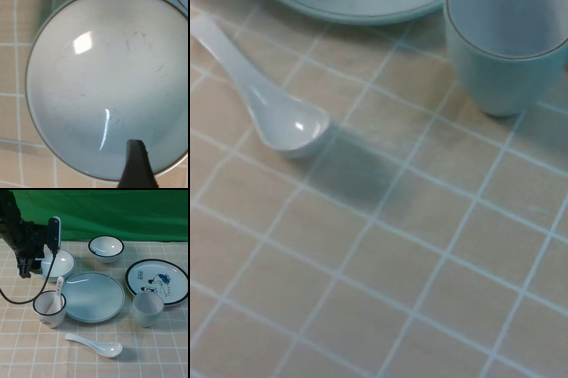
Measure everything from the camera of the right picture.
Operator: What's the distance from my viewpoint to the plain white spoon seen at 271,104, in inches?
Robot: 15.8 inches
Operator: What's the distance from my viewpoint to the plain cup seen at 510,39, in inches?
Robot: 14.8 inches
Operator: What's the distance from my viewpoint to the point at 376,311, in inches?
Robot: 13.6 inches
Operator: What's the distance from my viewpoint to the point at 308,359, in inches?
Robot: 13.2 inches
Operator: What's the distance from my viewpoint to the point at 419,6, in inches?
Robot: 16.3 inches
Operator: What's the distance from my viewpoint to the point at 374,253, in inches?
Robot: 14.1 inches
